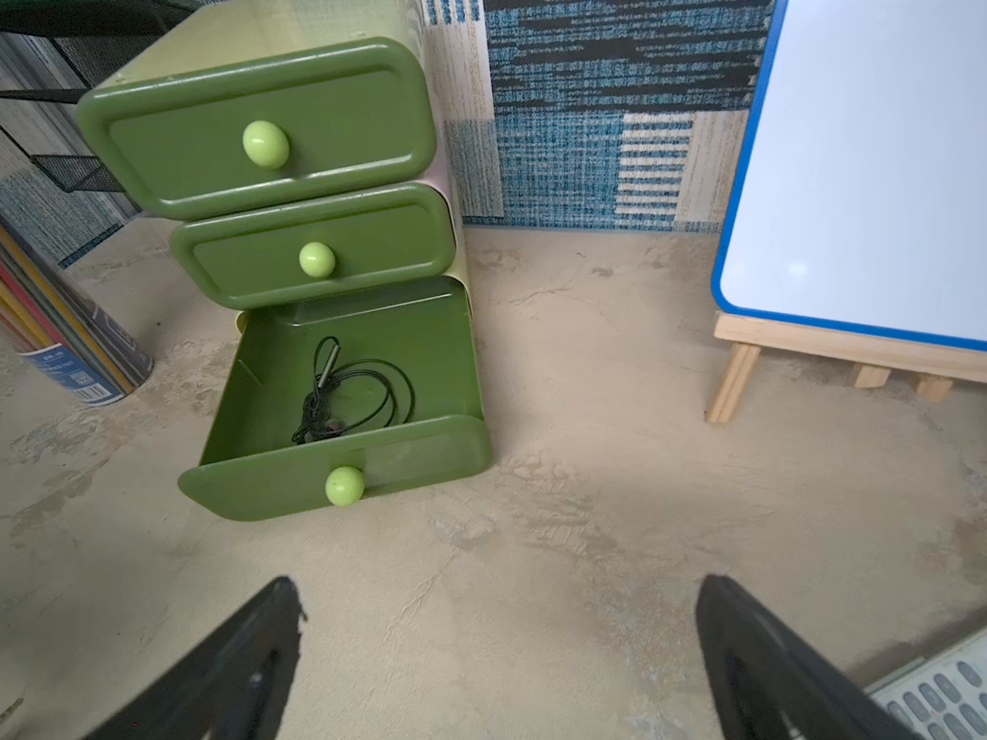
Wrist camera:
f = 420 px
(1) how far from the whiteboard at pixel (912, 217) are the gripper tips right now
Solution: ~27.9 cm
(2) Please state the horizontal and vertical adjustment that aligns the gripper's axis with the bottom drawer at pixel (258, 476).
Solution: Left by 15.9 cm, down by 9.3 cm
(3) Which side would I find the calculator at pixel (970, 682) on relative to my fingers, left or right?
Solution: Right
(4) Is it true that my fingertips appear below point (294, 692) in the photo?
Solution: No
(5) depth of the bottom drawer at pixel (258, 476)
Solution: ~27.1 cm
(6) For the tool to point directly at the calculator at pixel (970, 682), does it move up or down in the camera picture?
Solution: Down
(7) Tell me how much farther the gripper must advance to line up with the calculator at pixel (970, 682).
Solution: ~5.3 cm
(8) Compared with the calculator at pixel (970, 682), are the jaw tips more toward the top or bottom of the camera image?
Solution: Top
